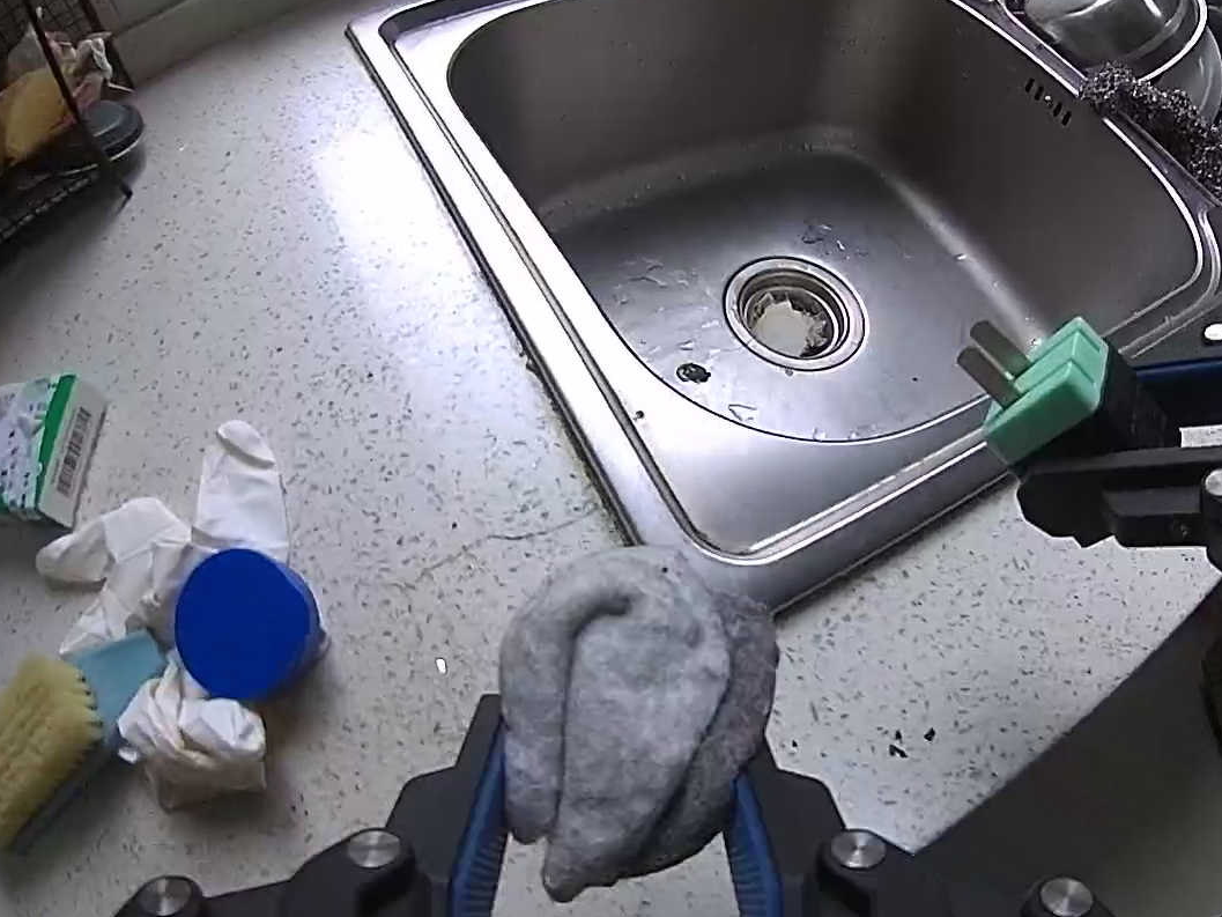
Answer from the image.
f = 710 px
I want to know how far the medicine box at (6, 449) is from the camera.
21.1 cm

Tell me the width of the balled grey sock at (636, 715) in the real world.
4.0 cm

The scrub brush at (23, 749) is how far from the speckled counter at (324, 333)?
18.5 cm

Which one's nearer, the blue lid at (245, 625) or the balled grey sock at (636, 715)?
the balled grey sock

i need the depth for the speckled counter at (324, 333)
23.8 cm

